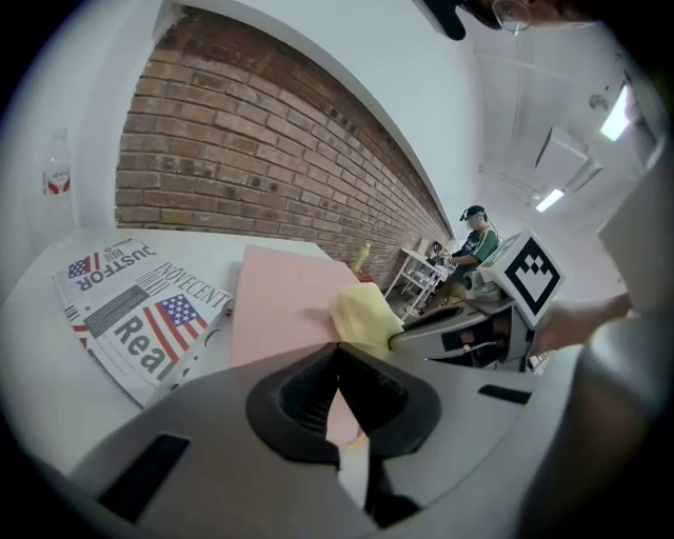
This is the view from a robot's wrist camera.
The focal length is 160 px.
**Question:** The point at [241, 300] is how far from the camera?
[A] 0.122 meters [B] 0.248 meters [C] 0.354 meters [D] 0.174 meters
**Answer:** [D] 0.174 meters

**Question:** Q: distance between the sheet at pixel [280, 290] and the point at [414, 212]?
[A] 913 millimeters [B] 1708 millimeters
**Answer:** [B] 1708 millimeters

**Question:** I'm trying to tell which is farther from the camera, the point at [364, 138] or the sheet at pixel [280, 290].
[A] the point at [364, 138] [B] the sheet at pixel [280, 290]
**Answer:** [A] the point at [364, 138]

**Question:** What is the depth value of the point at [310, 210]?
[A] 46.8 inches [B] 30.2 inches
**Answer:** [B] 30.2 inches

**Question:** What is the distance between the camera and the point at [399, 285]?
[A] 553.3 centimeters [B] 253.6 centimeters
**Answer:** [B] 253.6 centimeters

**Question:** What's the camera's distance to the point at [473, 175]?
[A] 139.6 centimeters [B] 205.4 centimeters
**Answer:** [B] 205.4 centimeters

